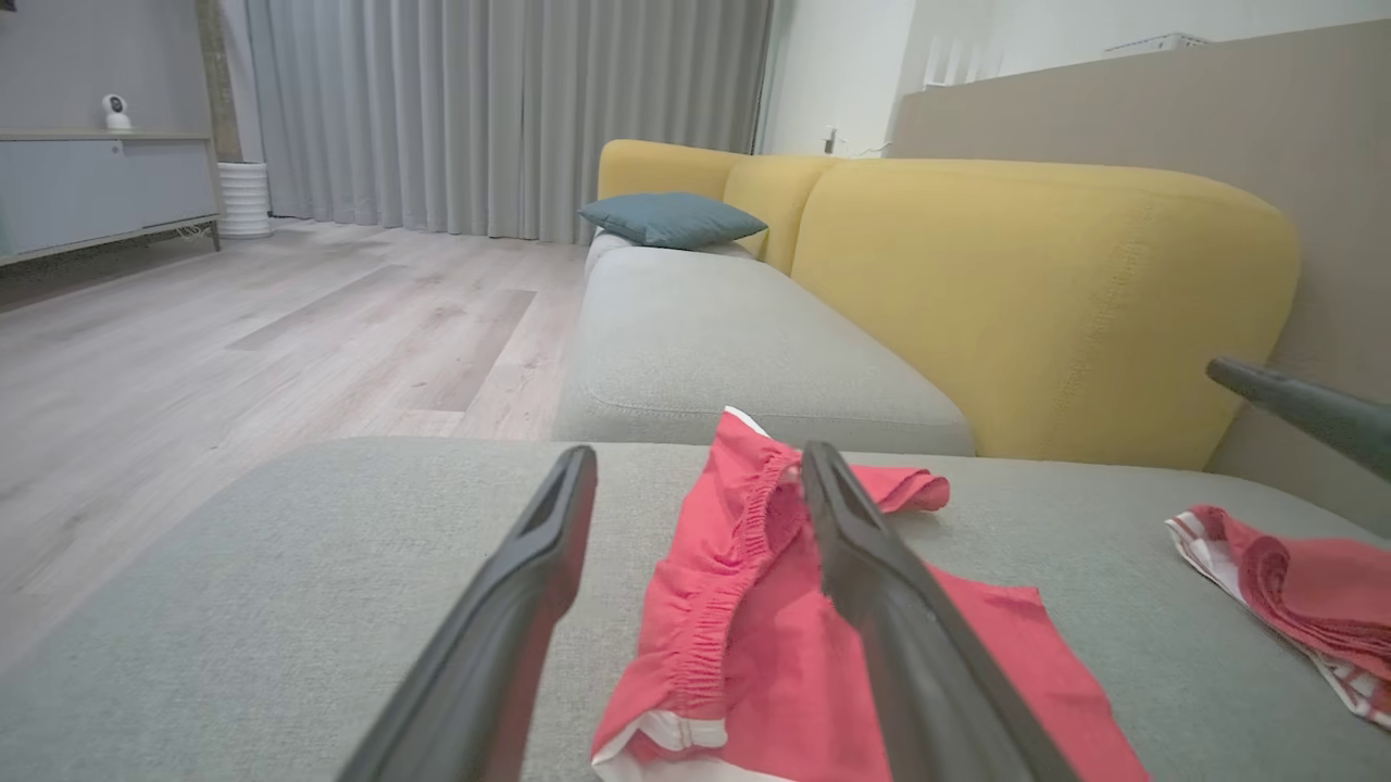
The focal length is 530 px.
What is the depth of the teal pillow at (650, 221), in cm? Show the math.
Real size ≈ 59.9 cm
Endpoints: (588, 221), (763, 221)
Size in the image = 763 - 588 = 175 px
Distance from the camera = focal length · real size / size in the image = 530 · 59.9 / 175 = 181.4 cm
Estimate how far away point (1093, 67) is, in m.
0.965
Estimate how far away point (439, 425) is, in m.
1.188
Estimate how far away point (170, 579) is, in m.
0.285
